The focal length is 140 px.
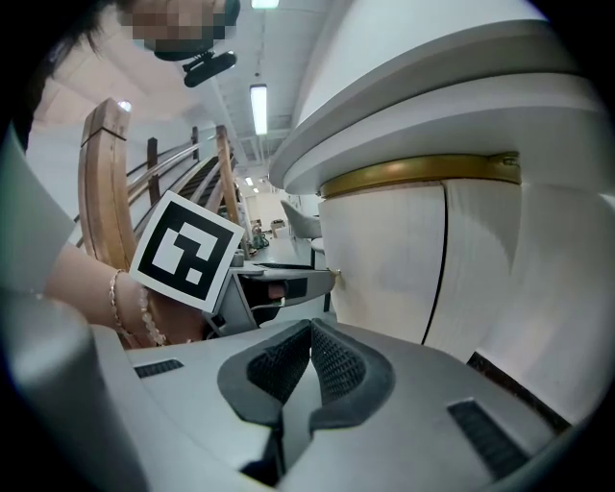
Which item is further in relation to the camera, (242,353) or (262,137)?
(262,137)

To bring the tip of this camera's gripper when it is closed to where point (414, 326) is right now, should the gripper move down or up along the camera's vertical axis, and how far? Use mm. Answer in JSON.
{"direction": "down", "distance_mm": 66}

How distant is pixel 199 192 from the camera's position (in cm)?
115.3

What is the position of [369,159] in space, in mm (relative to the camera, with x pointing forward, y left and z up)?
(128, -60, 85)

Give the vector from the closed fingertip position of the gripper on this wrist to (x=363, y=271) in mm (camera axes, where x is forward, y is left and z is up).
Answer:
(91, -83, 15)

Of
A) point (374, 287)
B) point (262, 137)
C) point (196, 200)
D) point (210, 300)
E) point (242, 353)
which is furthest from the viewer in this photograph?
point (262, 137)

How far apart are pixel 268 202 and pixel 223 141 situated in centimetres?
244.6

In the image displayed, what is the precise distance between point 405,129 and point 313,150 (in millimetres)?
85

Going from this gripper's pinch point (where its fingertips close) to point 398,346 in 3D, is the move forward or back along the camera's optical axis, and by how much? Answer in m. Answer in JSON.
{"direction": "back", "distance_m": 0.046}

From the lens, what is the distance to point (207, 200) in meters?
1.595

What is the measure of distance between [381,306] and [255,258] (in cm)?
295.8

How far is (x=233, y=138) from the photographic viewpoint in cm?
249.5

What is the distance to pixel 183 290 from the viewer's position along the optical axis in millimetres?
78

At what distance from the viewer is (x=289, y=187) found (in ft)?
0.838

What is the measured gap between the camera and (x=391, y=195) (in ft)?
0.453

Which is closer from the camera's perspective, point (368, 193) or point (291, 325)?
point (291, 325)

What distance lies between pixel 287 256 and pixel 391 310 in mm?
2566

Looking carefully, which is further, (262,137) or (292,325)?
(262,137)

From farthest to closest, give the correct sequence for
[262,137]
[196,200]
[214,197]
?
[262,137], [214,197], [196,200]

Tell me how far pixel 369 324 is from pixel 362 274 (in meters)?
0.098

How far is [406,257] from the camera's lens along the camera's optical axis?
148mm

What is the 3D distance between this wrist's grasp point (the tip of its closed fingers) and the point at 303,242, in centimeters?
348.0

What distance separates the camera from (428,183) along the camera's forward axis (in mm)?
116

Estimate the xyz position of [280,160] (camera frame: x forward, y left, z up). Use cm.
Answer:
(16.1, 3.6, 10.2)

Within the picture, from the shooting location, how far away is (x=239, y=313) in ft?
0.339

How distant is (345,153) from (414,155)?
6.9cm

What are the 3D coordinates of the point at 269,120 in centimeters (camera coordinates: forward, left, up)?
(245.2, 85.2, 260.9)
